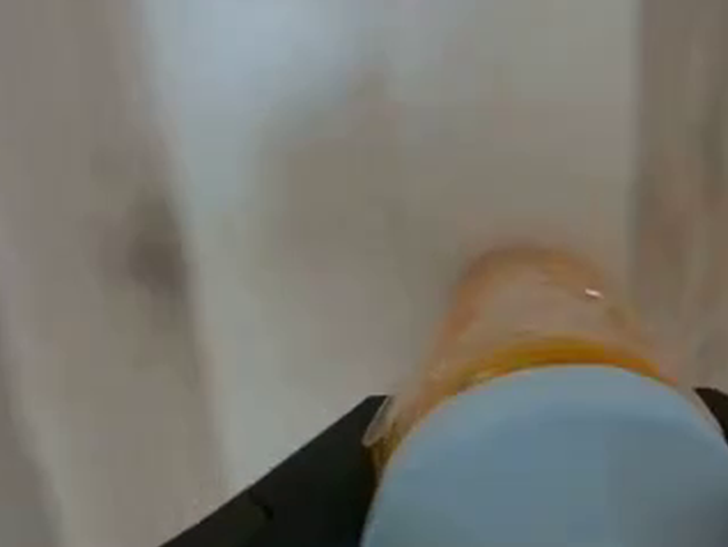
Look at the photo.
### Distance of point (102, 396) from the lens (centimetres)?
approximately 16.6 cm

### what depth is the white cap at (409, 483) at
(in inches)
approximately 3.0 in

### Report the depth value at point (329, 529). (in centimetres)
approximately 7.1 cm

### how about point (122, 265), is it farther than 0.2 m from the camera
no

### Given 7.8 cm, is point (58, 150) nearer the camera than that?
no

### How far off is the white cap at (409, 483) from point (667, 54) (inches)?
approximately 3.6 in

